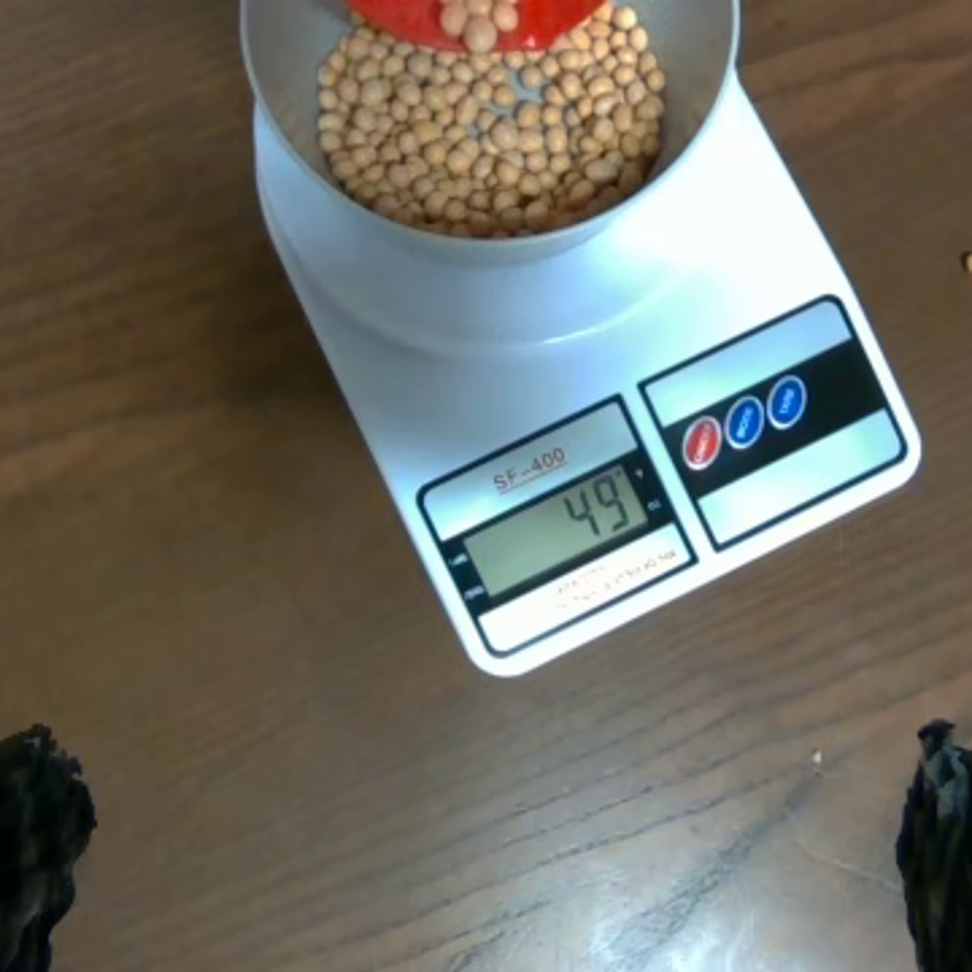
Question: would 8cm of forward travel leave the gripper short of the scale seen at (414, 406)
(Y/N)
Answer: Y

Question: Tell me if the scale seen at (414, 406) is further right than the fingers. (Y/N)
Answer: N

